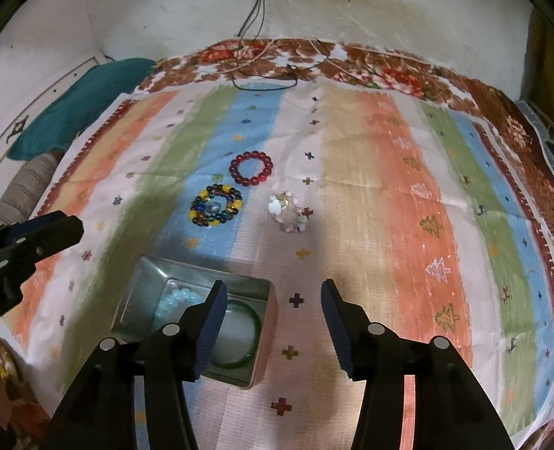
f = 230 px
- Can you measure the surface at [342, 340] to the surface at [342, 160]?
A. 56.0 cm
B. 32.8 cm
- B
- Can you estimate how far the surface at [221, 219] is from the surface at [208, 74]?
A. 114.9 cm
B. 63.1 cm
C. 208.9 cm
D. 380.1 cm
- B
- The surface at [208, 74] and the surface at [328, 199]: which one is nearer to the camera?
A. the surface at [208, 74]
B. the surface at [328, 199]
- B
